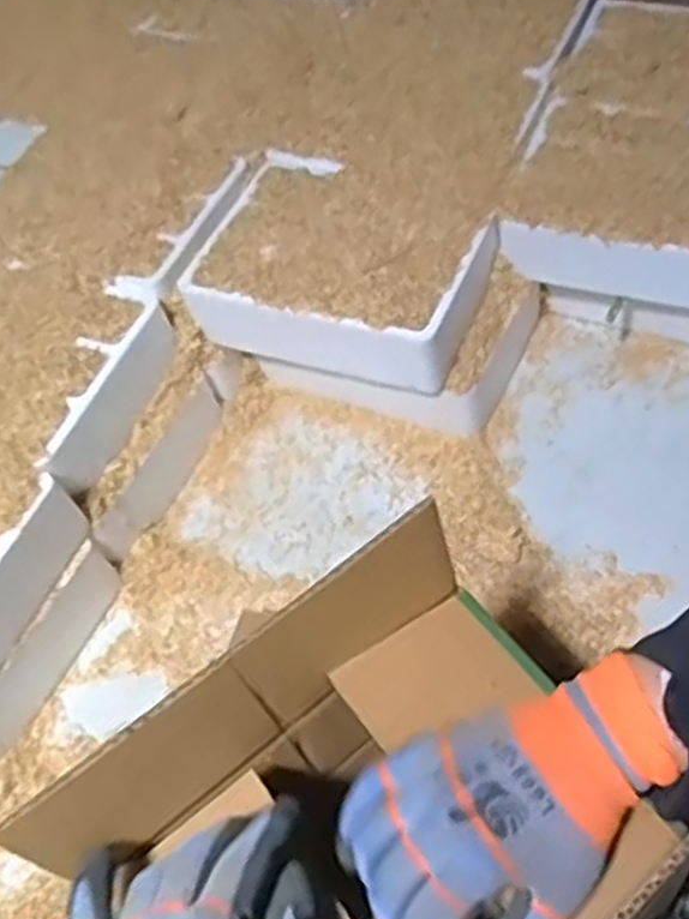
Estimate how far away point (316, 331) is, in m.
0.790
